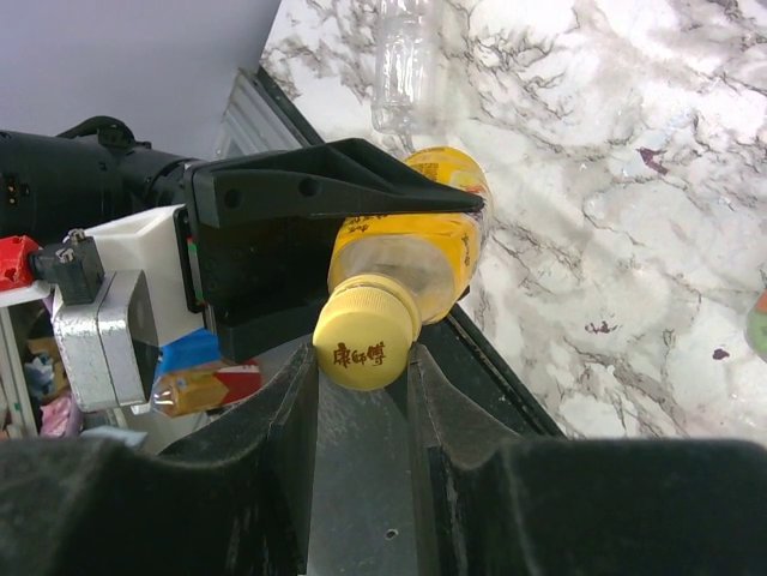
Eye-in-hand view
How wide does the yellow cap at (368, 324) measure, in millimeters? Around 28 millimeters across.
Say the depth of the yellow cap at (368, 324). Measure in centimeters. It's 13 centimeters away.
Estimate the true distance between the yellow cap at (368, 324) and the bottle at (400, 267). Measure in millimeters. Roughly 54 millimeters.
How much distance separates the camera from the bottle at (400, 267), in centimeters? Looks like 18 centimeters.
